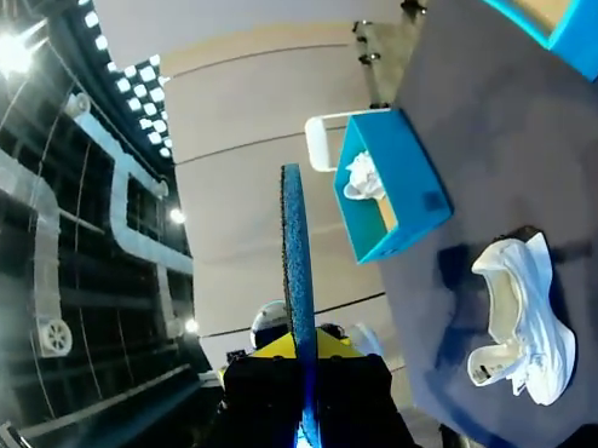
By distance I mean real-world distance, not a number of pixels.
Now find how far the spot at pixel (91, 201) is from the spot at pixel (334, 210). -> 4.39 meters.
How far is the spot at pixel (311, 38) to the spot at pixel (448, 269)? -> 2.25 meters.
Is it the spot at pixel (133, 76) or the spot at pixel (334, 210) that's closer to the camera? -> The spot at pixel (334, 210).
